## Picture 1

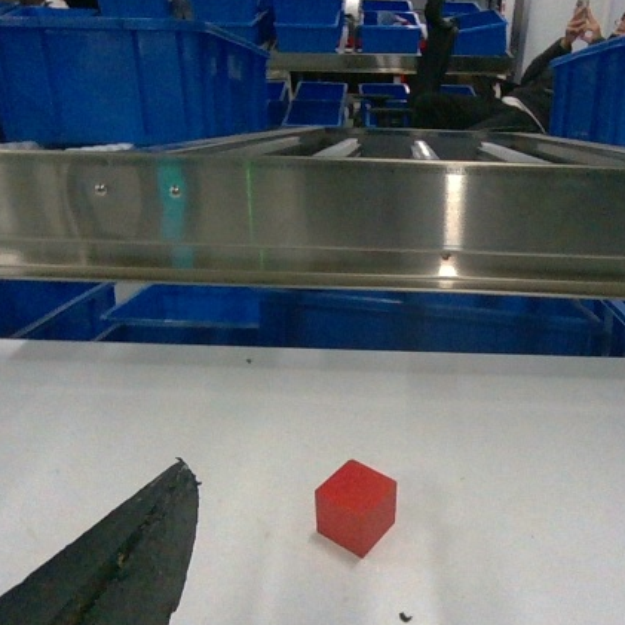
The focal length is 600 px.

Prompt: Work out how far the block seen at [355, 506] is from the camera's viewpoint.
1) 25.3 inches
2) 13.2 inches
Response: 2

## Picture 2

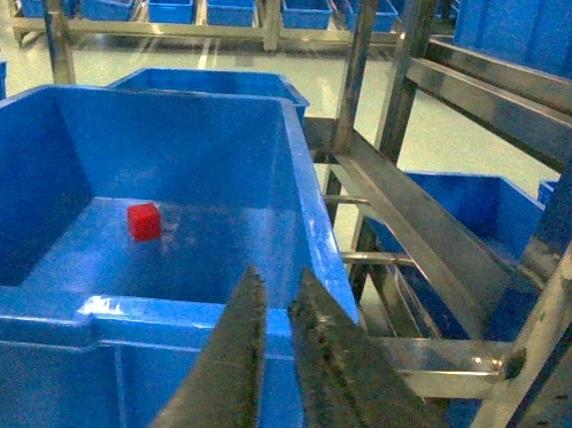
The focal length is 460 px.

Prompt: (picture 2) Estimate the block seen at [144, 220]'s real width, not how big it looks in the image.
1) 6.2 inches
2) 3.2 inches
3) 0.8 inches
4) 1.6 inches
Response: 4

